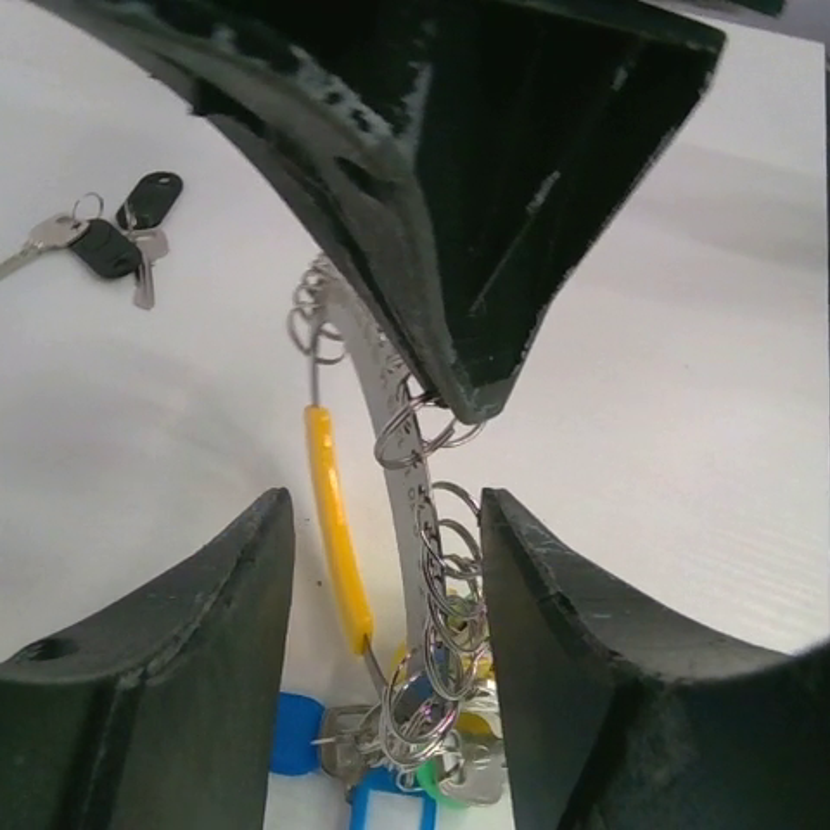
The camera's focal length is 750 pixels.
Query: Left or right of the claw is the black key at (x=149, y=203)?
Result: left
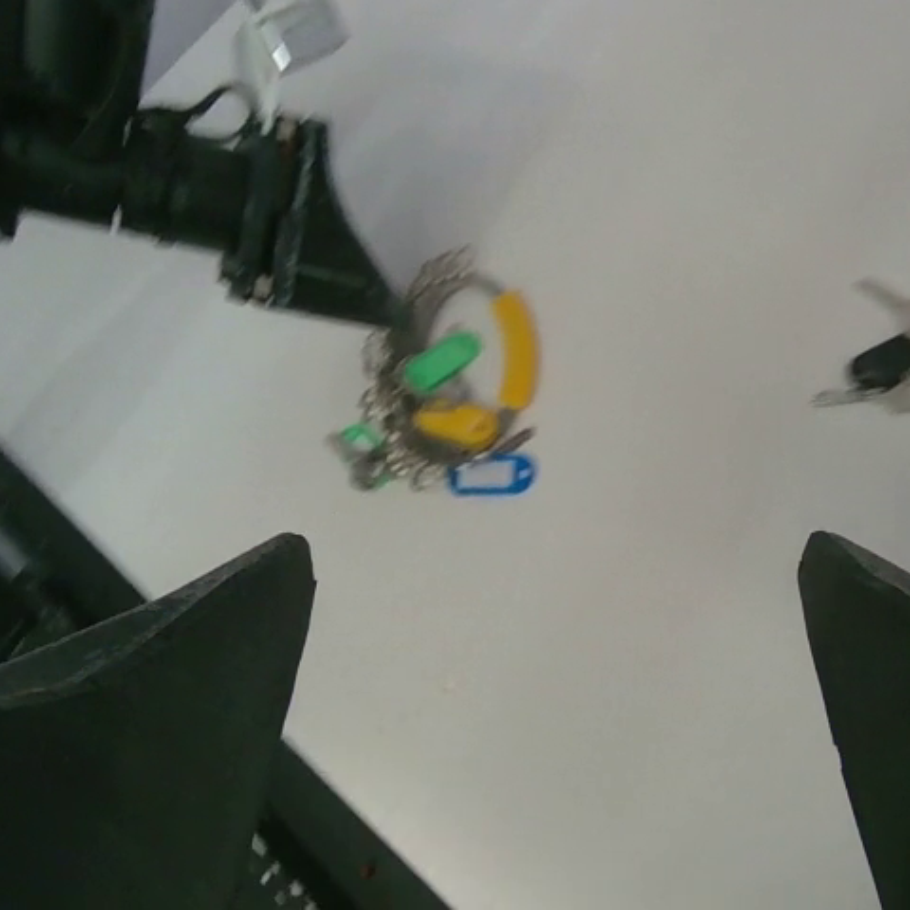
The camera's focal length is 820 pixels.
Query: Left or right of the claw is the green tag at (x=442, y=361)?
Result: left
